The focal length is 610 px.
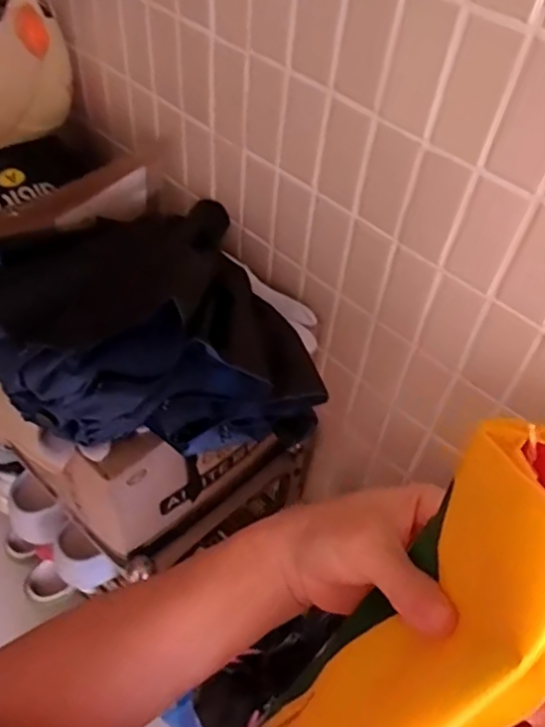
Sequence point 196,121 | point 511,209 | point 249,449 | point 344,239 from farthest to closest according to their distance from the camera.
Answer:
point 249,449
point 196,121
point 344,239
point 511,209

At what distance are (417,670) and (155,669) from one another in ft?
0.495

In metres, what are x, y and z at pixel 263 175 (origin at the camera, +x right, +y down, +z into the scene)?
(-0.009, -0.192, 0.619)

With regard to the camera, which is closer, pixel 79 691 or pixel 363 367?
pixel 79 691

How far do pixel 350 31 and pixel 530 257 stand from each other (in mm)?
223

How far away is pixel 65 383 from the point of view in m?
0.506

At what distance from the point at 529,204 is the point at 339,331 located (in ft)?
0.891

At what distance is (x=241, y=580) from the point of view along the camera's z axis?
336mm

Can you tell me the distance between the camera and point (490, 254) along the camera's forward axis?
1.581 feet

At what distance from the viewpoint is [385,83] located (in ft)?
1.544

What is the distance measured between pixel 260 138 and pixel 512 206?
262 millimetres

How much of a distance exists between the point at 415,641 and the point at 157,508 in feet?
1.436

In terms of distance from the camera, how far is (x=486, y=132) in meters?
0.432

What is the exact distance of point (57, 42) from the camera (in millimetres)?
679

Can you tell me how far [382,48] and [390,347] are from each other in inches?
11.06

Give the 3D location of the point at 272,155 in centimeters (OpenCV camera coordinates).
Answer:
(0.0, -20.6, 59.9)

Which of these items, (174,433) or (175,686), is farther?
(174,433)

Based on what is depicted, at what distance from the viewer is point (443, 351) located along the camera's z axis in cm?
56.6

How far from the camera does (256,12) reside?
521mm

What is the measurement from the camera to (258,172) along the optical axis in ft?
2.034

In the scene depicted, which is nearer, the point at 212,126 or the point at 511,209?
the point at 511,209

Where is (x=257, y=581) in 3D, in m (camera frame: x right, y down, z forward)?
(-0.008, 0.121, 0.335)

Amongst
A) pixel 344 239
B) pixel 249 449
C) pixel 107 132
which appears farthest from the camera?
pixel 107 132
